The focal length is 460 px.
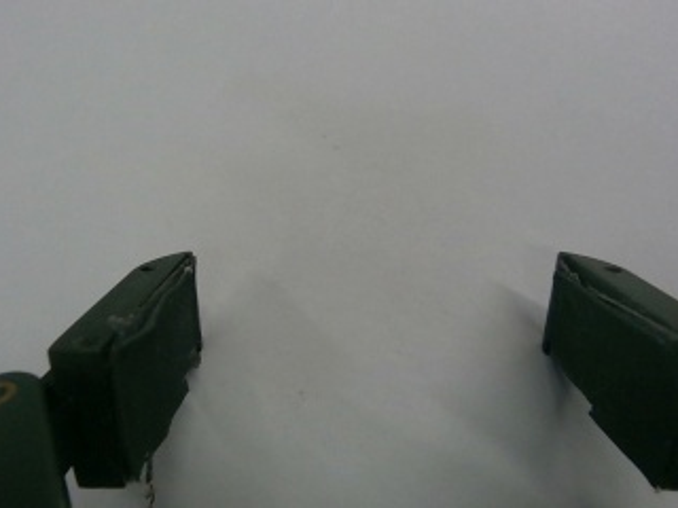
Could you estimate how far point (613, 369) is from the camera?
2.85 inches

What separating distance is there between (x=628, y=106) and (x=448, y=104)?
0.186 ft

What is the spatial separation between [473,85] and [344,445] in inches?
4.54

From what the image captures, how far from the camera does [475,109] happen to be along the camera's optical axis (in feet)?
0.46

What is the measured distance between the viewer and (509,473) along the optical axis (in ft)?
0.31

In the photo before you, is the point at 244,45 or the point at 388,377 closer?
the point at 388,377

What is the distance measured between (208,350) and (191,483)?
2.7 cm

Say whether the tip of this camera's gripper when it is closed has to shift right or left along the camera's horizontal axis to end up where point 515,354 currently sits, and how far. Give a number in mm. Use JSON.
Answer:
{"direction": "right", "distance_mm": 34}

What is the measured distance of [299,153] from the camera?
131 millimetres

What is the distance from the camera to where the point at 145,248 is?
117mm

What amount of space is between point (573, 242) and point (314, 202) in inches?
2.69

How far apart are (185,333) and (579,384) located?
7.0 cm

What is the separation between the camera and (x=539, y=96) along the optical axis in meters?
0.14

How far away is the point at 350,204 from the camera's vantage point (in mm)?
124

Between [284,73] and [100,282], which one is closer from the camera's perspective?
[100,282]

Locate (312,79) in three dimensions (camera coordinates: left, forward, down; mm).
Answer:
(8, 147, -56)

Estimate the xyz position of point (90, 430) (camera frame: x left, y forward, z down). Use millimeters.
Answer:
(33, 60, 23)

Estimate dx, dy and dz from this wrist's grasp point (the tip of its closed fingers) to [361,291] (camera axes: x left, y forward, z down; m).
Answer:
(0.002, -0.001, 0.003)

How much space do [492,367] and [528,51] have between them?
4.40 inches

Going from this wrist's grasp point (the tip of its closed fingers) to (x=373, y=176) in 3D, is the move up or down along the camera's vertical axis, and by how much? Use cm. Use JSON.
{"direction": "up", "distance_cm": 2.8}

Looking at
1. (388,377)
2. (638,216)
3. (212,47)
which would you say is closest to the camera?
(388,377)

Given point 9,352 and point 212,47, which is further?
point 212,47

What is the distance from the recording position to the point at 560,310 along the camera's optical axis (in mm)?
87

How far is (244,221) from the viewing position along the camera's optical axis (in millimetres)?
120

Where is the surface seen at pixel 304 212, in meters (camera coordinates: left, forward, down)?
(0.009, 0.122, -0.011)

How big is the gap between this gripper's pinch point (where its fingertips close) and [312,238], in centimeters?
1.9

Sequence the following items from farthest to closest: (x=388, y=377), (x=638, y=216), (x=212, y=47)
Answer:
1. (x=212, y=47)
2. (x=638, y=216)
3. (x=388, y=377)
